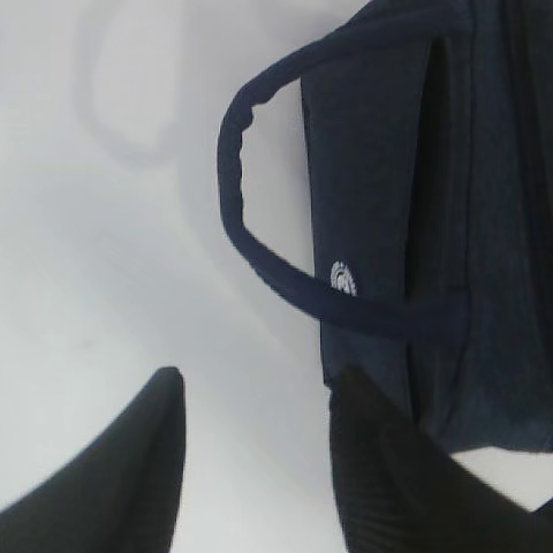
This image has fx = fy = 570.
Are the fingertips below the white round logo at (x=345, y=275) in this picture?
Yes.
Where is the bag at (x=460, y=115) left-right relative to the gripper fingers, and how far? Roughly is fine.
75 mm right.
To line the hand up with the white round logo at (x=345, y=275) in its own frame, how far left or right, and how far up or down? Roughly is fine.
48 mm right, then 45 mm down.
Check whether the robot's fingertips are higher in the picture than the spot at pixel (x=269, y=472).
Yes.
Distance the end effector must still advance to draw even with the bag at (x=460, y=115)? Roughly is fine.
About 115 mm.
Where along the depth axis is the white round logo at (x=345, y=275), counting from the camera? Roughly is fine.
About 302 mm.
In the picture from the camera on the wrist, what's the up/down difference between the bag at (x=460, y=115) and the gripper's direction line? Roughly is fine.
46 mm up.
